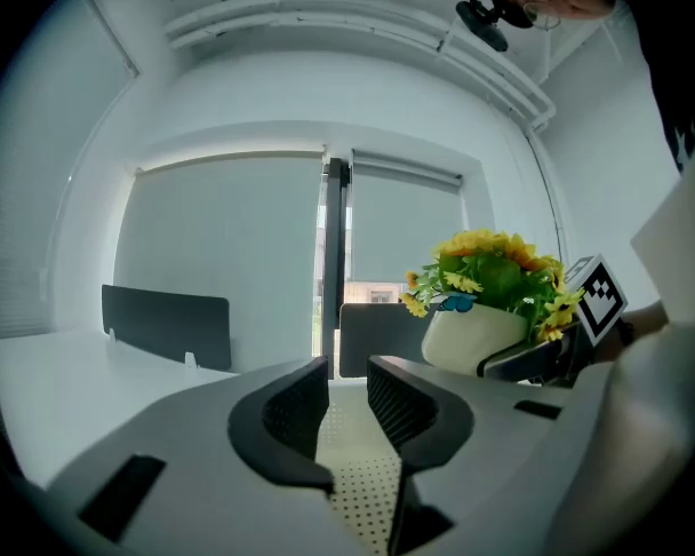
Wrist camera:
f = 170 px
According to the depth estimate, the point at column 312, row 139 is 68.4 cm from the camera.
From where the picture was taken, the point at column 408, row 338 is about 51.5 cm away.
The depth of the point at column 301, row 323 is 66.5 cm.
